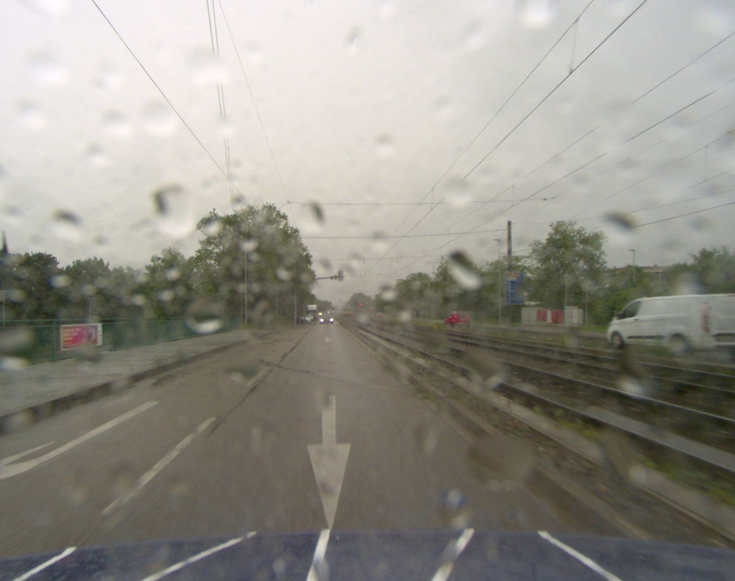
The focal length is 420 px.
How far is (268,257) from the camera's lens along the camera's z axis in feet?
163

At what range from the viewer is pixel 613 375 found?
1016 cm

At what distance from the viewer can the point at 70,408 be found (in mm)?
7267

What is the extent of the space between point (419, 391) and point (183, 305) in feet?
89.8

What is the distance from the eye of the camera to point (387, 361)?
1323cm

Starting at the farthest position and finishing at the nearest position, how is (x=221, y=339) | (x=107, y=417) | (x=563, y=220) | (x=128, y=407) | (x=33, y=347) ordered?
(x=563, y=220) → (x=221, y=339) → (x=33, y=347) → (x=128, y=407) → (x=107, y=417)

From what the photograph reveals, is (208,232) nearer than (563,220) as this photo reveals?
Yes

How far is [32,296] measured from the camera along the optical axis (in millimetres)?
66683

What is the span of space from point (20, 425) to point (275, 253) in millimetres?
51235

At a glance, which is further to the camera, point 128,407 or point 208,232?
point 208,232

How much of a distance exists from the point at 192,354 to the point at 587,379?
43.3 feet

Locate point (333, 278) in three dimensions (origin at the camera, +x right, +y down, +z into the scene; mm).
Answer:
(-4407, -1308, 50503)

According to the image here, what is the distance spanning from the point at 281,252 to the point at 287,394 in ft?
173

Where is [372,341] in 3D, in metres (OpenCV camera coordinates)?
(0.14, 2.56, 21.09)

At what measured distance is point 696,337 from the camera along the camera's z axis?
13.7m

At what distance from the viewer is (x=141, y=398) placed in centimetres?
828

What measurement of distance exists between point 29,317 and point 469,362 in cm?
8464

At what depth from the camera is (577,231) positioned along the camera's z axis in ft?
204

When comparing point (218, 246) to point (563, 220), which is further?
point (563, 220)

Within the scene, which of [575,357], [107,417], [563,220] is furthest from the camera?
[563,220]

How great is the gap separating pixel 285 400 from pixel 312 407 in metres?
0.78

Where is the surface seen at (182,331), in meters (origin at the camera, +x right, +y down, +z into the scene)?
(-10.64, 2.33, 23.11)

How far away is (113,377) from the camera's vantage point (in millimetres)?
10207
